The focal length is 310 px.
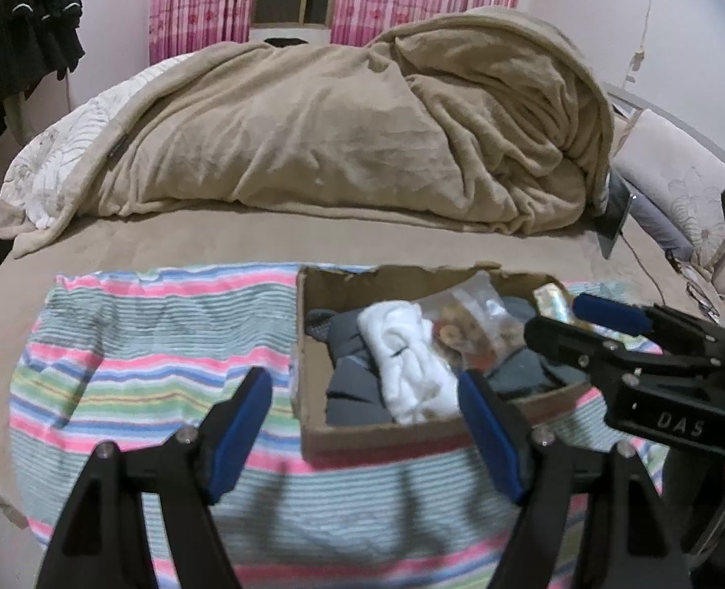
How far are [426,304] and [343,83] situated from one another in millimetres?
419

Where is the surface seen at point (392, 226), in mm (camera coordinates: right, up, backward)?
(44, 100, -445)

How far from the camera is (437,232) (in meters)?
0.46

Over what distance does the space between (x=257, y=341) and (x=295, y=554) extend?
0.17 m

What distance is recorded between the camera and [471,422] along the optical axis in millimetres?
97

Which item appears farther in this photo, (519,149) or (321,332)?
(519,149)

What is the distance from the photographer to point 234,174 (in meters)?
0.38

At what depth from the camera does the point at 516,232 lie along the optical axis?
0.51 meters

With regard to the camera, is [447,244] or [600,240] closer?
[447,244]

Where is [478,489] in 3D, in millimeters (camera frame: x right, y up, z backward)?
(87, -146, -188)

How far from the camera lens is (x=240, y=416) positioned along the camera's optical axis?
8.5 cm

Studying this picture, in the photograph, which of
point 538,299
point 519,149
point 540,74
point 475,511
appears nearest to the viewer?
point 475,511

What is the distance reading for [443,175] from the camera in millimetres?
417

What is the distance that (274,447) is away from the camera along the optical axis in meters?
0.19

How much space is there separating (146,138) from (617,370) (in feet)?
1.85

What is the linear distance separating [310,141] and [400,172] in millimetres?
131

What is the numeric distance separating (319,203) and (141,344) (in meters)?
0.30

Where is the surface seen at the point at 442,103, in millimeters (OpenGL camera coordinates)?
(124, 299, -408)

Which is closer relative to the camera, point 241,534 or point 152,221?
point 241,534

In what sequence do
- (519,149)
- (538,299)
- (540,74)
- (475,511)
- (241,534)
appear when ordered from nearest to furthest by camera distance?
(241,534) → (475,511) → (538,299) → (540,74) → (519,149)

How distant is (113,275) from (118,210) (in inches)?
8.14

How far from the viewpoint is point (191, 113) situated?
0.35 meters

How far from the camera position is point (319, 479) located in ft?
0.61
